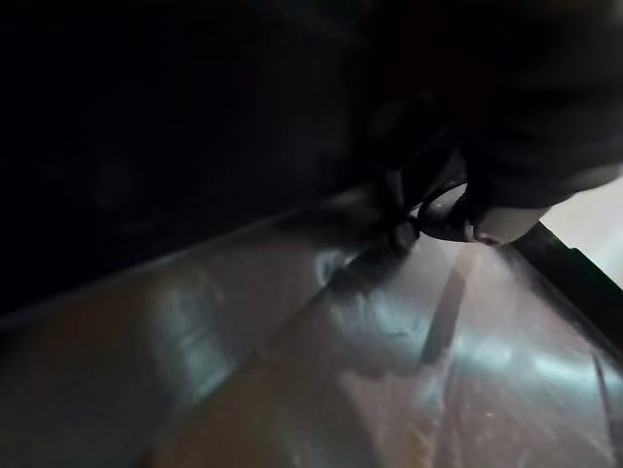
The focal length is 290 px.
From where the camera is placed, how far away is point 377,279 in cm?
10.5

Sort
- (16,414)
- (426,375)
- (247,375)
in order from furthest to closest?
(426,375), (247,375), (16,414)

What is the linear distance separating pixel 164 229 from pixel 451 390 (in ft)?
0.311

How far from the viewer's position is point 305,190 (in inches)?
3.83

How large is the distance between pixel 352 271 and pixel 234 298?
42 millimetres

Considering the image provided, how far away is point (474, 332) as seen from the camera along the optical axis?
11.6cm

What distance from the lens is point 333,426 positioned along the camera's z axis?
66mm

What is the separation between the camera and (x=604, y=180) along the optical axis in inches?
2.54

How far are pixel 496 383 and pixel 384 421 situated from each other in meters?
0.057

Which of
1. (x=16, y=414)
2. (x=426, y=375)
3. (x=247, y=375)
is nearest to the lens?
(x=16, y=414)

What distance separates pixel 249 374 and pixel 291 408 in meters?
0.012

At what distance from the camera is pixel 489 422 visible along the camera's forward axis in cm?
9.4

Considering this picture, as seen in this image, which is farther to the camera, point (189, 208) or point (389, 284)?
point (389, 284)

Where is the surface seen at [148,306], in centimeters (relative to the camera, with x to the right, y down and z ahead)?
(-3.7, 1.3, 6.4)

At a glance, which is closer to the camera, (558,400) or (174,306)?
(174,306)

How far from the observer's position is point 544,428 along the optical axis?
0.346 feet

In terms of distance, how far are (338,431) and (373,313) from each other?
0.037 metres

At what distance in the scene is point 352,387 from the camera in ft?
0.246

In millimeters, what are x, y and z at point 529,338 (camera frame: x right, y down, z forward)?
(97, 44, 138)

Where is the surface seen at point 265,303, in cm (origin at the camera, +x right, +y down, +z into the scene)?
(-1.4, 1.6, 7.7)

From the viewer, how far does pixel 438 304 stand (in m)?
0.114

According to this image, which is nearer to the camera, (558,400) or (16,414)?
(16,414)

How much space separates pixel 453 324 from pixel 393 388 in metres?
0.044
